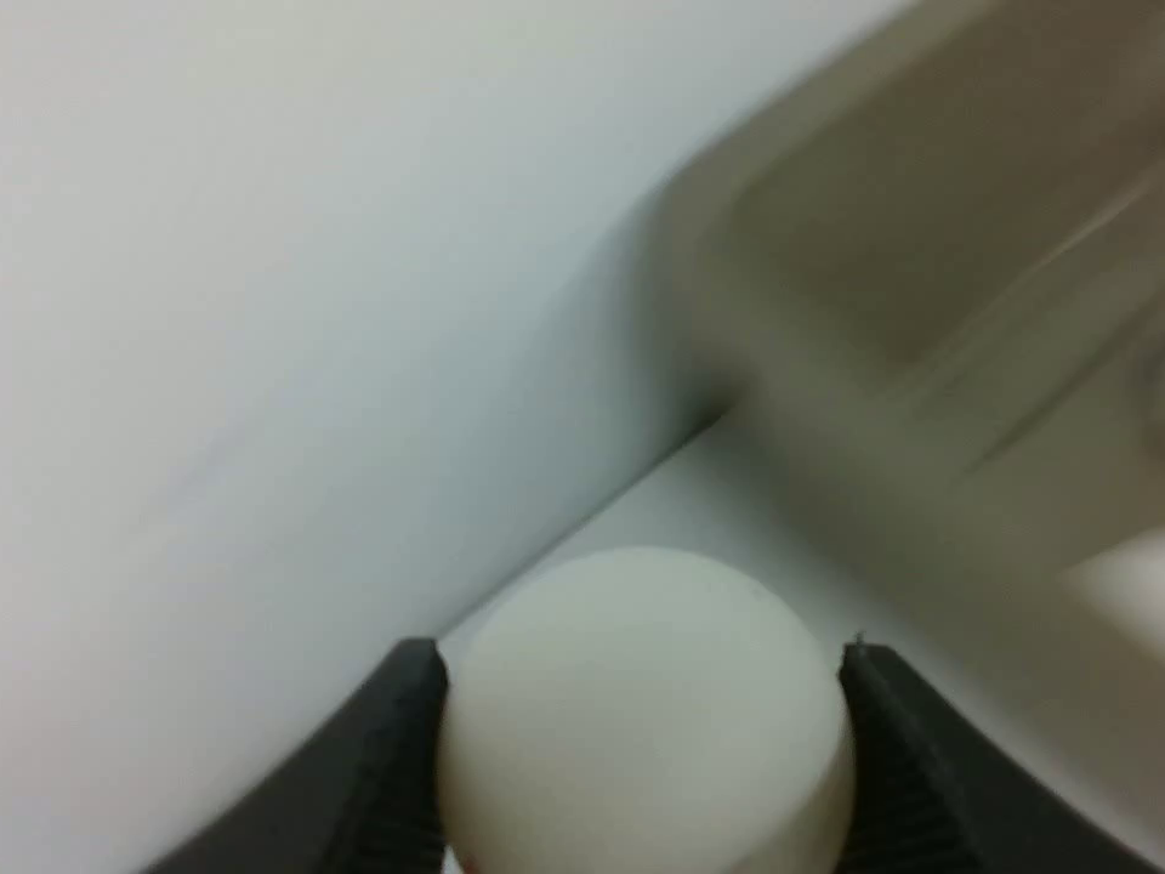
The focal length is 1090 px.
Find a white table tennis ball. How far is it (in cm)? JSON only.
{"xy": [659, 708], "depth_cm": 10.3}
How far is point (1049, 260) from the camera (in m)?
0.333
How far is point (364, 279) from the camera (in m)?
0.203
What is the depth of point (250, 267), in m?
0.183
